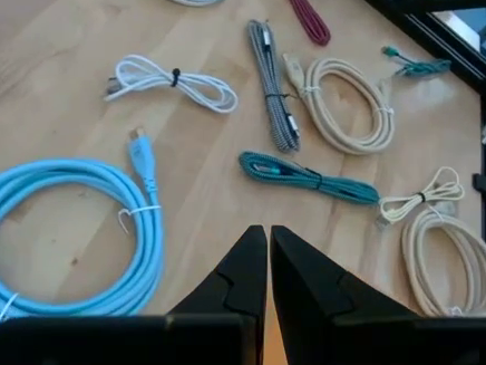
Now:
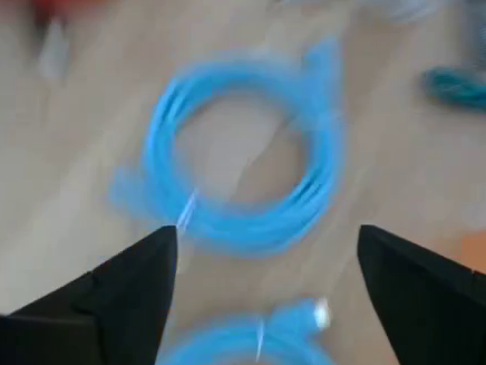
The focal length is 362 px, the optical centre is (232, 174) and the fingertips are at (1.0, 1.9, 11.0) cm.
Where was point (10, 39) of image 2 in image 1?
out of view
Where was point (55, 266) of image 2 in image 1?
out of view
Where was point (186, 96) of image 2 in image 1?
[3, 194]
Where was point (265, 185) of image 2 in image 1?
[95, 275]
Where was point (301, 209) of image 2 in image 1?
[130, 292]
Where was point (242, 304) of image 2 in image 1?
out of view
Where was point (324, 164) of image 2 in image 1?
[150, 247]
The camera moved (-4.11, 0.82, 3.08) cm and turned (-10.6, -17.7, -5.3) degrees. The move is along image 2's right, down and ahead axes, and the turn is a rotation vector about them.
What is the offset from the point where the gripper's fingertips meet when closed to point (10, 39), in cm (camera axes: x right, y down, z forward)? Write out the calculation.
In image 1: out of view, so can't triangulate
Depth: about 23.6 cm
Right of the camera: about -14.7 cm
Down from the camera: about -8.9 cm
Offset = (right, down, depth) - fingertips = (-14.7, -8.9, 23.6) - (1.0, 1.9, 11.0) = (-15.7, -10.8, 12.6) cm
Between the fingers? no
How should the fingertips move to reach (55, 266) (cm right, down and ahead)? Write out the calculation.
In image 1: out of view, so can't triangulate
Depth: about 21.9 cm
Right of the camera = (x - centre x) * depth / focal length = (55 - 232) * 21.9 / 362 = -10.7 cm
Down from the camera = (y - centre y) * depth / focal length = (266 - 174) * 21.9 / 362 = 5.6 cm
Offset = (right, down, depth) - fingertips = (-10.7, 5.6, 21.9) - (1.0, 1.9, 11.0) = (-11.7, 3.7, 10.9) cm
Between the fingers? no
